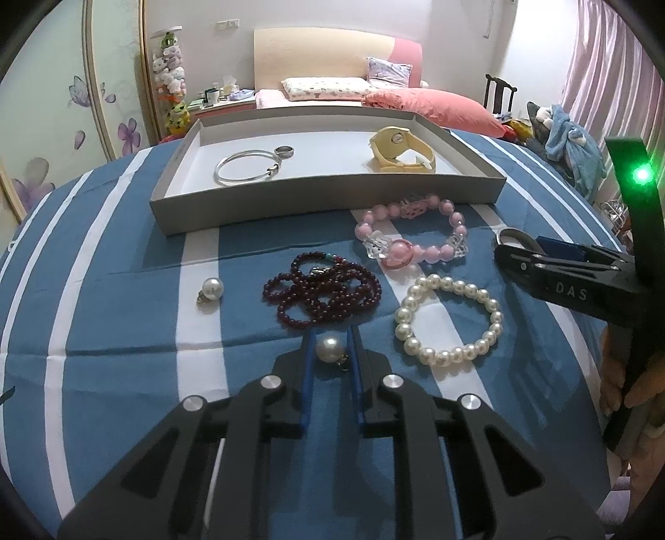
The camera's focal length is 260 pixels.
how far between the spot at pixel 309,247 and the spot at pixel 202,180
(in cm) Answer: 14.5 cm
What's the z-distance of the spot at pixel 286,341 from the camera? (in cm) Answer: 12.9 cm
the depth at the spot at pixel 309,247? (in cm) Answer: 17.3 cm
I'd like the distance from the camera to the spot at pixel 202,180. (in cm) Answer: 22.1 cm
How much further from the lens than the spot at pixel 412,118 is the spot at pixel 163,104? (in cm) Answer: 99.1 cm
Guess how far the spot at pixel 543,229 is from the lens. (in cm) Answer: 22.4 cm
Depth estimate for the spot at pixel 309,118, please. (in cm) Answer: 31.1 cm
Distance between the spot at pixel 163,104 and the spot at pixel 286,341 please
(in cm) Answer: 221.0 cm
